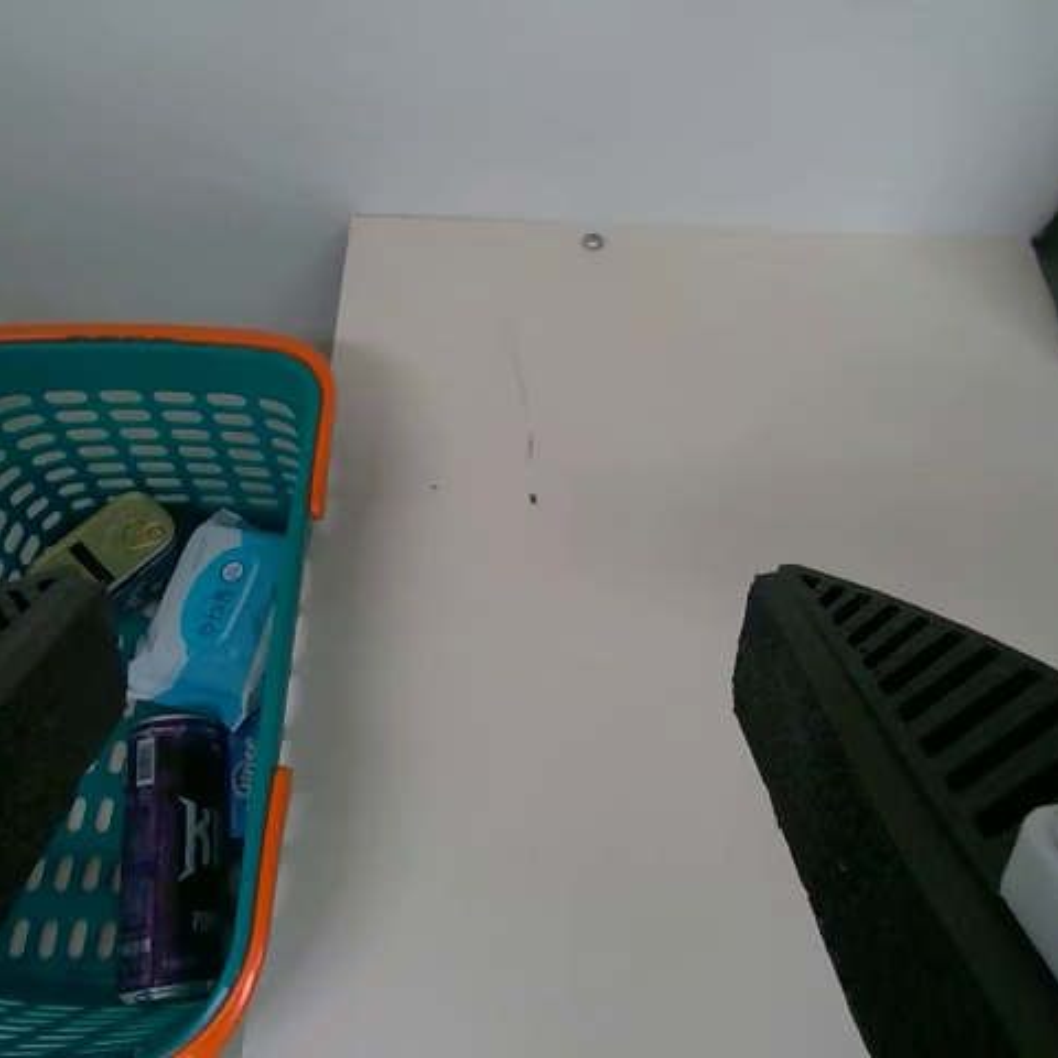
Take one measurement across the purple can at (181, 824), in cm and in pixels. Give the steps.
True size: about 15.5 cm
Edge pixels: (170, 1000), (188, 714)
Apparent size = sqrt((188 - 170)^2 + (1000 - 714)^2) = 287 px
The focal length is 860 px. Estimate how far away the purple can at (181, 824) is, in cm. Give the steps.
Distance = focal length * true size / apparent size = 860 * 15.5 / 287 = 46.4 cm
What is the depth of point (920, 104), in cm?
51.3
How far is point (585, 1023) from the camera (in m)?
0.383
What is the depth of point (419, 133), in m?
0.540
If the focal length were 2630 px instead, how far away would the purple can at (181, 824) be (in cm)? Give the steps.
Distance = focal length * true size / apparent size = 2630 * 15.5 / 287 = 142.0 cm
